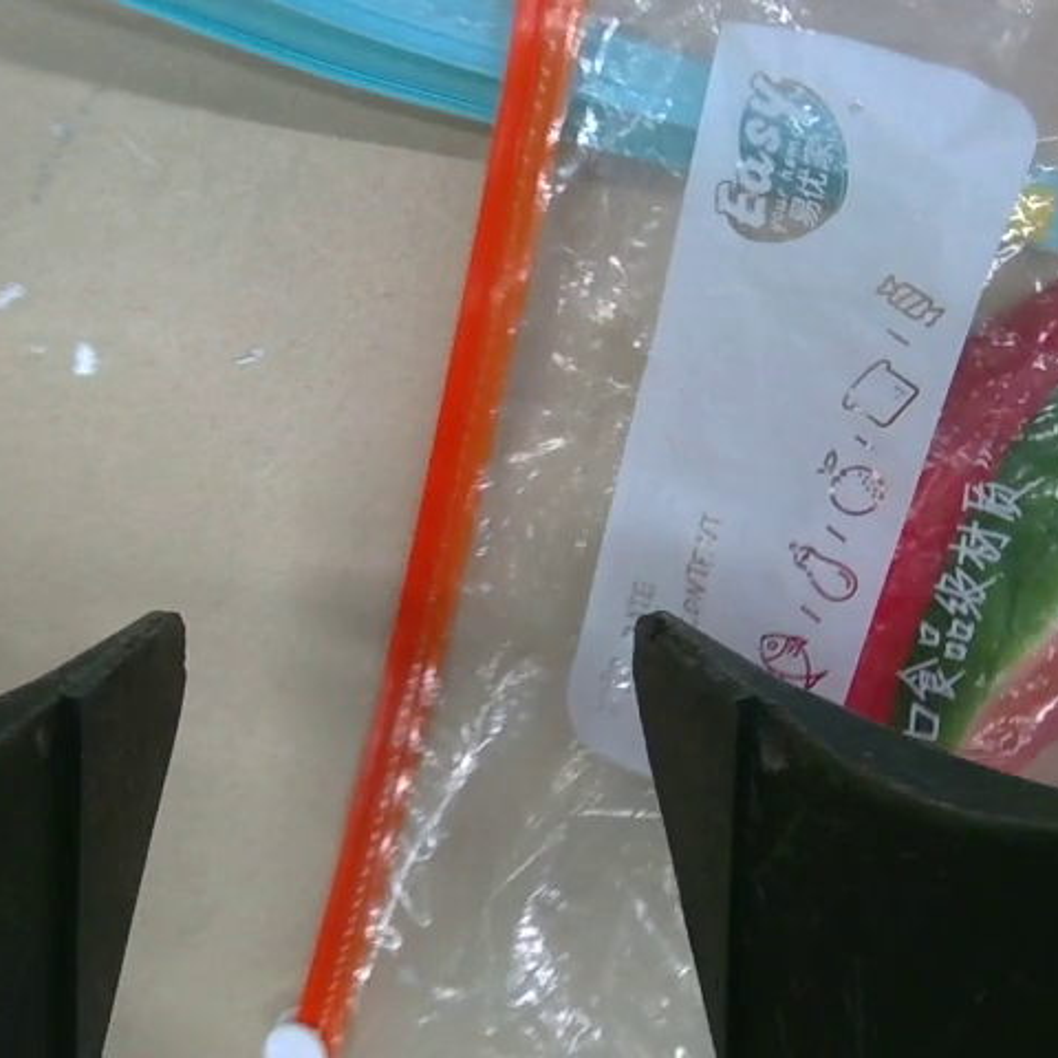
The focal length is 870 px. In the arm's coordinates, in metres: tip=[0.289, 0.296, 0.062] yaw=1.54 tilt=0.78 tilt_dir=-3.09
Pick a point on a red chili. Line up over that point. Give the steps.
Red chili: at (1026, 351)
Where the gripper would land: (427, 590)
Error right in the picture: about 0.121 m
Error up in the picture: about 0.050 m
Picture right, in the arm's axes = (cos(yaw), sin(yaw)) = (cos(1.54), sin(1.54)) = (0.031, 1.000)
Picture up, in the arm's axes = (-sin(yaw), cos(yaw)) = (-1.000, 0.031)
Move = error right * picture right + error up * picture up = 0.121 * (0.031, 1.000) + 0.050 * (-1.000, 0.031) = (-0.046, 0.123) m
Target = tip + move = (0.289, 0.296) + (-0.046, 0.123) = (0.243, 0.419) m
Distance to move = sqrt((-0.046)^2 + 0.123^2) = 0.131 m
Lined up already (within 0.02 m)? 0.131 >= 0.02, so no
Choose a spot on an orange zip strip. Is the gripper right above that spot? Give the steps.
Orange zip strip: at (397, 706)
Where the gripper would land: (427, 590)
Error right in the picture: about -0.007 m
Error up in the picture: about -0.027 m
Picture right, in the arm's axes = (cos(yaw), sin(yaw)) = (cos(1.54), sin(1.54)) = (0.031, 1.000)
Picture up, in the arm's axes = (-sin(yaw), cos(yaw)) = (-1.000, 0.031)
Move = error right * picture right + error up * picture up = -0.007 * (0.031, 1.000) + (-0.027) * (-1.000, 0.031) = (0.027, -0.008) m
Target = tip + move = (0.289, 0.296) + (0.027, -0.008) = (0.316, 0.288) m
Distance to move = sqrt(0.027^2 + (-0.008)^2) = 0.028 m
Lined up (within 0.02 m)? 0.028 >= 0.02, so no
